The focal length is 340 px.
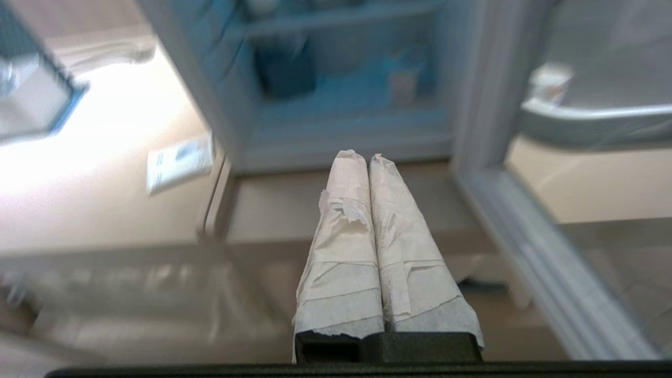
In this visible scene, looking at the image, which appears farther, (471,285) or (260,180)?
(471,285)

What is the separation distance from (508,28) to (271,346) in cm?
96.6

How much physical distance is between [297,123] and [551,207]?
386 millimetres

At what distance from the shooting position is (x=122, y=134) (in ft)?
2.317

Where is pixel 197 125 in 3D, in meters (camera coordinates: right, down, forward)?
(-0.278, -0.130, 0.683)

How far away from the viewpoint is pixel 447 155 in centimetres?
51.0

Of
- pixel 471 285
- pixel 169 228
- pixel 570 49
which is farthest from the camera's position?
pixel 471 285

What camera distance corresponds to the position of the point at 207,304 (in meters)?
0.895

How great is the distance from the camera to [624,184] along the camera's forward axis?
458 millimetres

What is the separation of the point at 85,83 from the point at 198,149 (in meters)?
0.492

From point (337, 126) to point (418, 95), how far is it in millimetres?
137

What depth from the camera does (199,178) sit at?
584mm

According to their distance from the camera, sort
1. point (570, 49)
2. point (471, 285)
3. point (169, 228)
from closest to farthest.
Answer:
1. point (169, 228)
2. point (570, 49)
3. point (471, 285)

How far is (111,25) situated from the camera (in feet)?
3.149

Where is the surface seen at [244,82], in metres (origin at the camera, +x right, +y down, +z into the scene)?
(-0.142, -0.166, 0.528)

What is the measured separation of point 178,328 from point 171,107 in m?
0.600

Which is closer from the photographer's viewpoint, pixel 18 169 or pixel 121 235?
pixel 121 235

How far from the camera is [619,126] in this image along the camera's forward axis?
1.565ft

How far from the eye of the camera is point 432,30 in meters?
0.513

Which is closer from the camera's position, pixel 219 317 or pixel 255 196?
pixel 255 196

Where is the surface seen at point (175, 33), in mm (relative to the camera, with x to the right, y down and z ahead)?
(-179, -174, 379)

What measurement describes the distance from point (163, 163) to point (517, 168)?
58.9cm

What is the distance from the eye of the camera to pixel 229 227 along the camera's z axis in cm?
51.4
